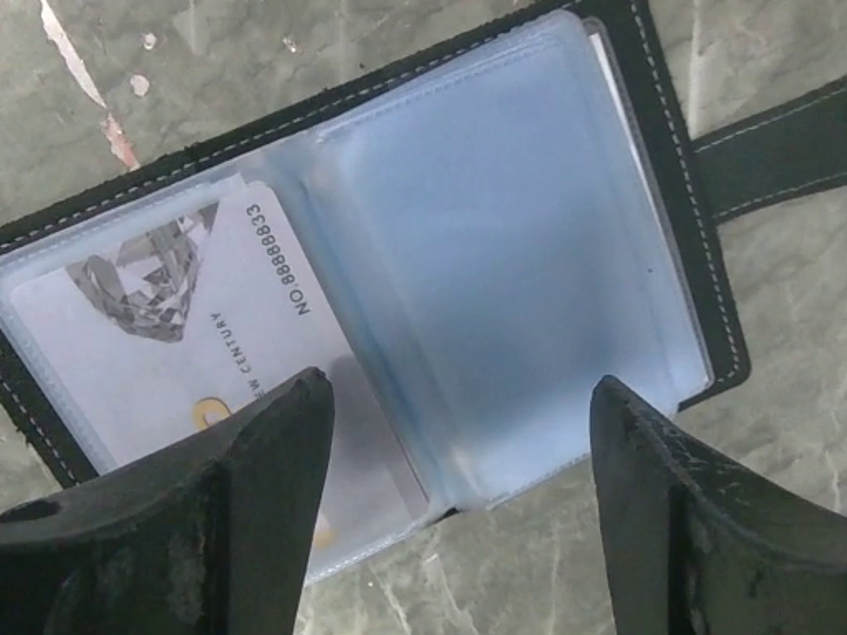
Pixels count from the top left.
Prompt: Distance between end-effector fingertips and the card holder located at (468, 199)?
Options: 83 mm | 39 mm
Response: 39 mm

